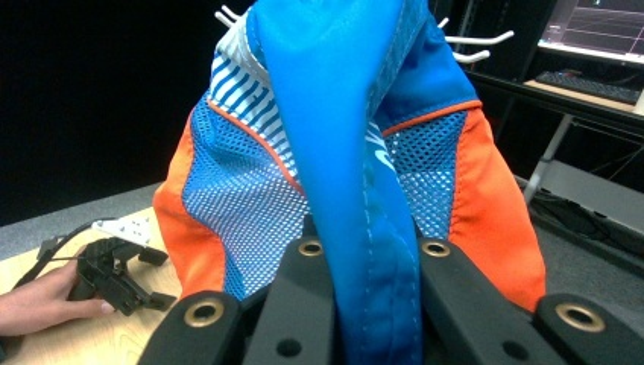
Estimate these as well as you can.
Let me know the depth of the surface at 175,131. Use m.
about 1.68 m

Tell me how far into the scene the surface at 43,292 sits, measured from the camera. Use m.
about 0.41 m

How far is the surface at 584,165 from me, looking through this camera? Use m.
about 1.58 m

